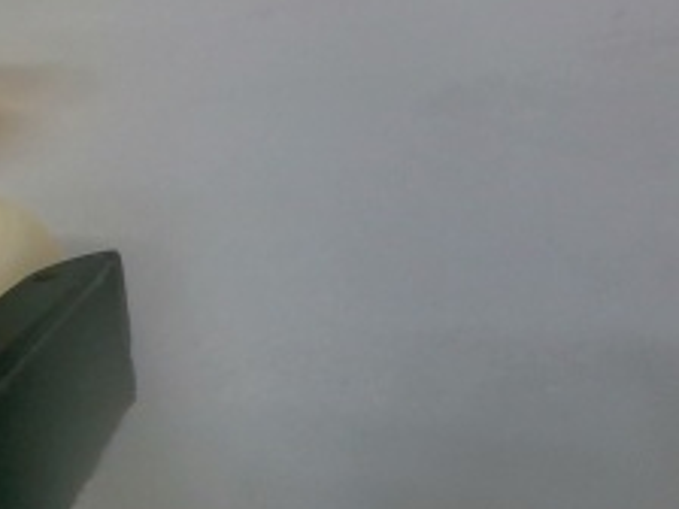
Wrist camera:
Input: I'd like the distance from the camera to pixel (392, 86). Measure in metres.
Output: 0.273 m from the camera.
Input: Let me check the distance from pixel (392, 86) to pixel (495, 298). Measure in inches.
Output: Close to 5.2 in.
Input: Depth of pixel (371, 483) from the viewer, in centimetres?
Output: About 13.8 cm from the camera.
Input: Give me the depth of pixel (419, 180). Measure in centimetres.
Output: About 21.7 cm from the camera.
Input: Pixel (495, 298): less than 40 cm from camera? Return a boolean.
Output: True
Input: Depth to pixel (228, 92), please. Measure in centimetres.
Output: Roughly 29.8 cm.
